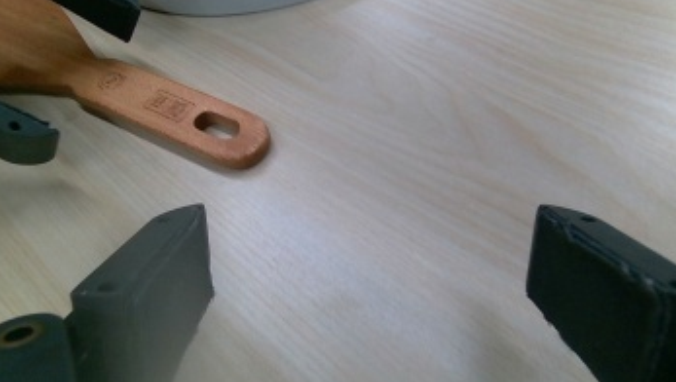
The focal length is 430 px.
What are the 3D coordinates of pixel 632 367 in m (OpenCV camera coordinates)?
(0.048, 0.029, 0.069)

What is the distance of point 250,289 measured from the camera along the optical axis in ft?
0.437

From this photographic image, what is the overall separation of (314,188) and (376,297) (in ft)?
0.150

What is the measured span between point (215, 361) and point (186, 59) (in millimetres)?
139

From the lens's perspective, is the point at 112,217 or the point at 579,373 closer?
the point at 579,373

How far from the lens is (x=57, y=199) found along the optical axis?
6.26 inches

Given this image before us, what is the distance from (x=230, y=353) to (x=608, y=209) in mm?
128

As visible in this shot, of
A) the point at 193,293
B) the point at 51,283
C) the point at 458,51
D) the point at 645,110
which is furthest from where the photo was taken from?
the point at 458,51

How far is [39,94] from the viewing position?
0.631 ft

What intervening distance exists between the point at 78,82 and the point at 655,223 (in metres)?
0.226

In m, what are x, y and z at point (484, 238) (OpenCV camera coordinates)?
(0.047, 0.015, 0.137)

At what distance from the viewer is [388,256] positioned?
0.136 meters

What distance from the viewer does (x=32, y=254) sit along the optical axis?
0.147 meters

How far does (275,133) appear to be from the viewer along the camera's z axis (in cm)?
16.8

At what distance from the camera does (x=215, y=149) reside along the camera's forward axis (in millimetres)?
158

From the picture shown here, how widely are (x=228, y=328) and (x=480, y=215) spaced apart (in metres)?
0.088

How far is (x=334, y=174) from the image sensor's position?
0.155m

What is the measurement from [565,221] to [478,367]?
5.3cm

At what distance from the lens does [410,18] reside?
20.0cm

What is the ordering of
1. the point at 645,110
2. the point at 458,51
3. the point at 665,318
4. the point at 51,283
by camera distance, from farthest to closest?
1. the point at 458,51
2. the point at 645,110
3. the point at 51,283
4. the point at 665,318

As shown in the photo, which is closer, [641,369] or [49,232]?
[641,369]

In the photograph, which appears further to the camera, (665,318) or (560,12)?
(560,12)

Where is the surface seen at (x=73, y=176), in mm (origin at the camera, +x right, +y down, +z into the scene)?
(-104, -6, 165)
